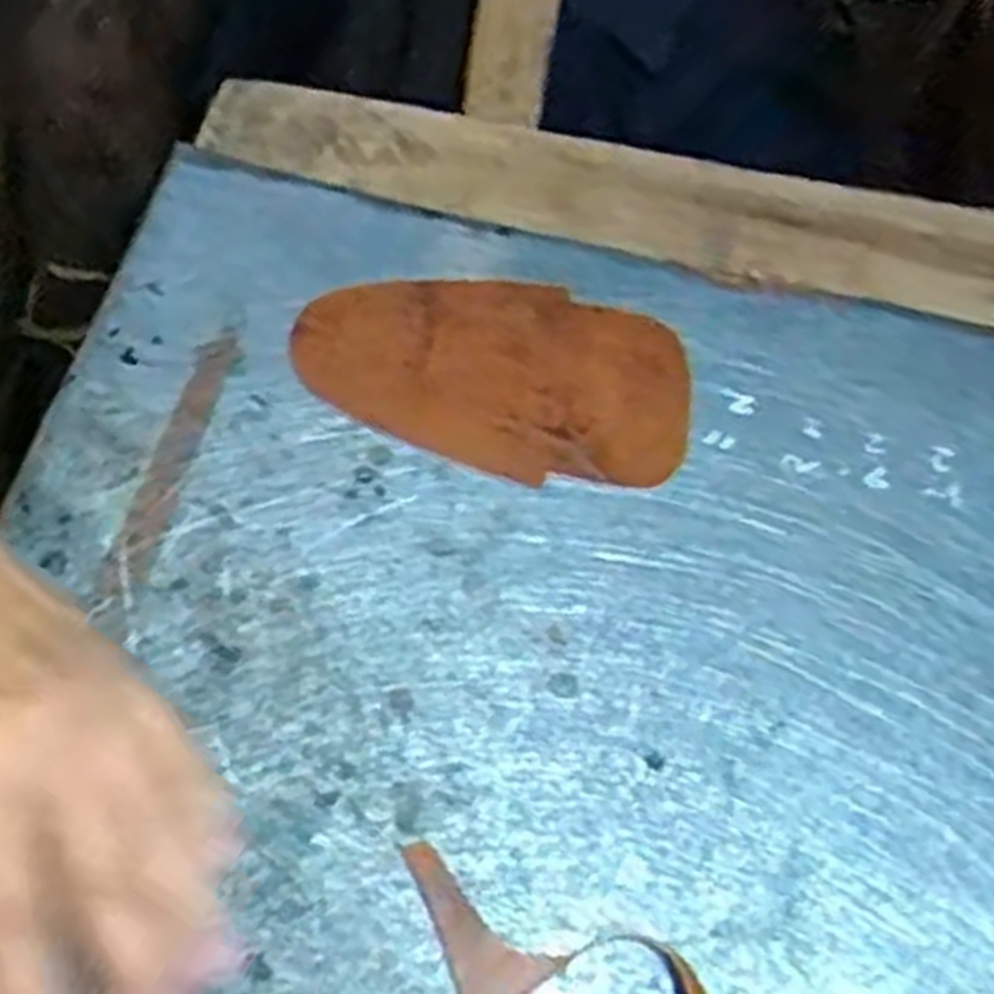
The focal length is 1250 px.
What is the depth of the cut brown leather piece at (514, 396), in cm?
51.8
